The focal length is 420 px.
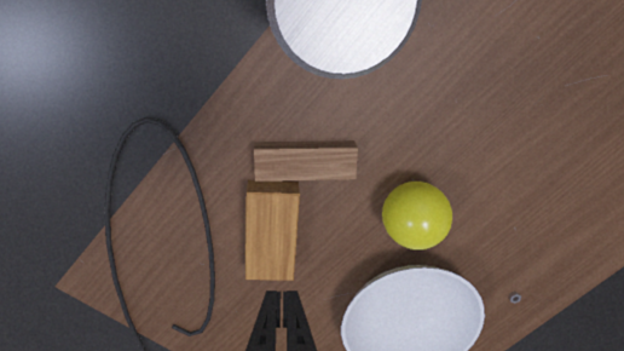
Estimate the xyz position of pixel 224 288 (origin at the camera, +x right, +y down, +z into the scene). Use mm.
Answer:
(-83, 107, 400)

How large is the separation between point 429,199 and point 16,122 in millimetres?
323

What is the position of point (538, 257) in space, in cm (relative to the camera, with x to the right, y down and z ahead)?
(21.4, 7.7, 41.2)

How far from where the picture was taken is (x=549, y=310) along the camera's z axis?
0.443 meters

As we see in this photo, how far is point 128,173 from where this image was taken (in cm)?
34.1

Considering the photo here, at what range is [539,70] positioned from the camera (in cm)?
33.1

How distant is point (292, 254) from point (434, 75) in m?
0.185

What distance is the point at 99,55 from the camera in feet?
0.980

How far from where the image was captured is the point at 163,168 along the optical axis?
342 millimetres

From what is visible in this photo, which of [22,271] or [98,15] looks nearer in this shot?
[98,15]

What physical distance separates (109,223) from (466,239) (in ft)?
1.041

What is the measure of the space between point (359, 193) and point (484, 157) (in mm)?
108

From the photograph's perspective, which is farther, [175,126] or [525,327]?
[525,327]

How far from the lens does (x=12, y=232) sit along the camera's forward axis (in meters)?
0.357

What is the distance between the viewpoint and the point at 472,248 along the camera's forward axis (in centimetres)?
40.2

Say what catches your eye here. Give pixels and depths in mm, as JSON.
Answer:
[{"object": "can", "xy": [344, 5], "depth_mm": 195}, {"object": "ball", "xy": [417, 216], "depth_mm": 321}, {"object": "block", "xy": [305, 160], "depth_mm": 331}, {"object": "bowl", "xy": [412, 321], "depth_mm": 431}, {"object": "nut", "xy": [514, 299], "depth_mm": 430}]

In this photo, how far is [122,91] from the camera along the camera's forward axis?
312 millimetres
